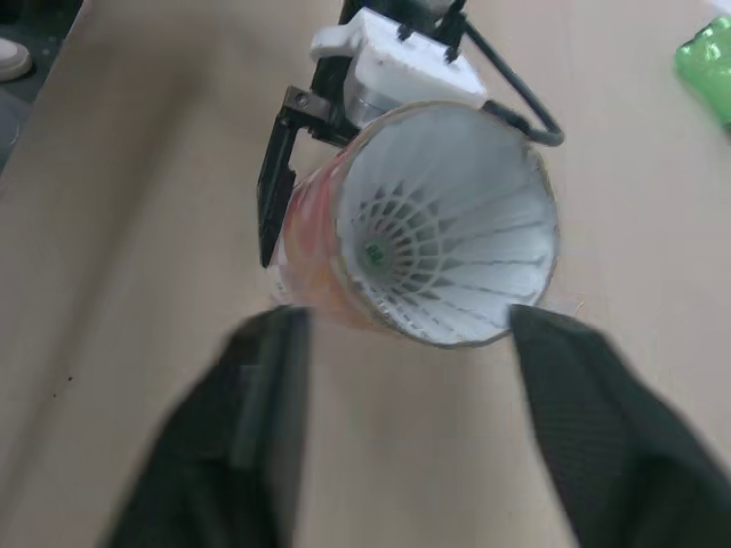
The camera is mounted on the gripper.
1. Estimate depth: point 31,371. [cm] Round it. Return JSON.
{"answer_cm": 18}
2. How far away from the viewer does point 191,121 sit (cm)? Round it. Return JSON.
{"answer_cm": 25}
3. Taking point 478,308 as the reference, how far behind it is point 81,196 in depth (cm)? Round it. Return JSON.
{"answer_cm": 8}
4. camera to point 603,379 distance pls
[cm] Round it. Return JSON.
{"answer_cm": 7}
